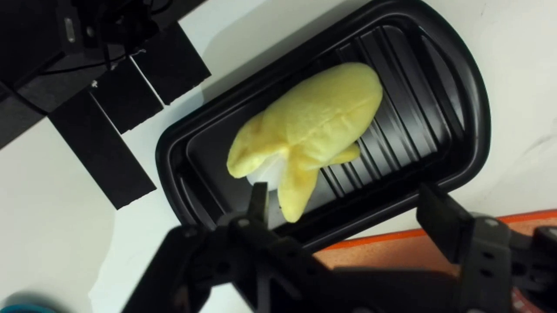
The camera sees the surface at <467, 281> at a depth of 8.0 cm.
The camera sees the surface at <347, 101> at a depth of 22.4 cm.
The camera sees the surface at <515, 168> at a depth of 26.7 cm.
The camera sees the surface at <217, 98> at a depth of 25.6 cm.
